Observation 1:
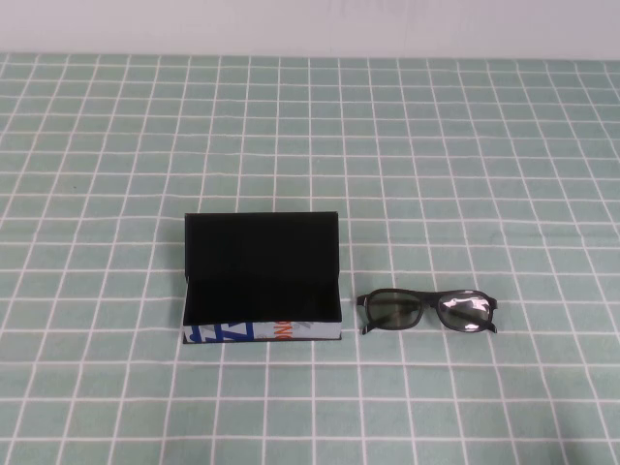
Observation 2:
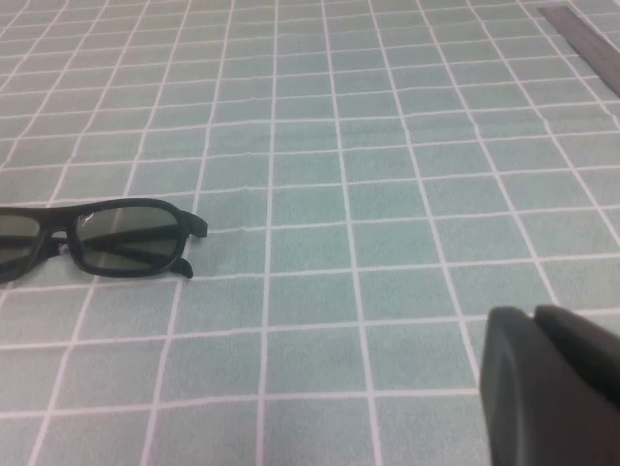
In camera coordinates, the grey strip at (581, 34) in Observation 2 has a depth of 55.3cm.
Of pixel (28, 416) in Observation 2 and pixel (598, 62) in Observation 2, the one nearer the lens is pixel (28, 416) in Observation 2.
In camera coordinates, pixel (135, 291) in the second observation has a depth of 34.0cm.
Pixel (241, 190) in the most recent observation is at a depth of 40.9cm.
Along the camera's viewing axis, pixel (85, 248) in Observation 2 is 37.0cm out.
